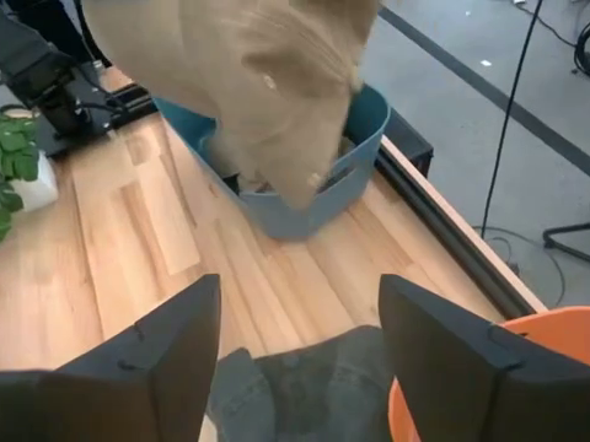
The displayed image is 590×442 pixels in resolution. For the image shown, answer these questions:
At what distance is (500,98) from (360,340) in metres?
1.67

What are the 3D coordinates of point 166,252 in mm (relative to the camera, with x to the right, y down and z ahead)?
(-162, 39, 492)

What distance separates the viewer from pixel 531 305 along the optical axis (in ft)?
1.29

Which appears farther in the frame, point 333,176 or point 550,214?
point 550,214

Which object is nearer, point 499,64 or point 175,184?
point 175,184

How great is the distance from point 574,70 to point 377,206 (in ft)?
5.69

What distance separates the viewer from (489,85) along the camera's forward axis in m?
1.76

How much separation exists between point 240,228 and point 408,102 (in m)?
1.47

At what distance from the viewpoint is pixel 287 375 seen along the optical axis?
389 millimetres

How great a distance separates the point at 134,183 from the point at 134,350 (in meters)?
0.55

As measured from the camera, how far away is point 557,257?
1281 millimetres

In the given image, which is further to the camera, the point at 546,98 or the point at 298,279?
the point at 546,98

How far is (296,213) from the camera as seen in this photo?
16.49 inches

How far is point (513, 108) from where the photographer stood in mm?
1660

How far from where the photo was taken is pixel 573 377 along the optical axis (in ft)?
0.20

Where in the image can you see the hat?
(243,74)

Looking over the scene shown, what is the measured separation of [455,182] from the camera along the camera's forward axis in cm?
148.6

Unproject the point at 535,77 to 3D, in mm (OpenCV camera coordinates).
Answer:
(1001, -599, 1738)
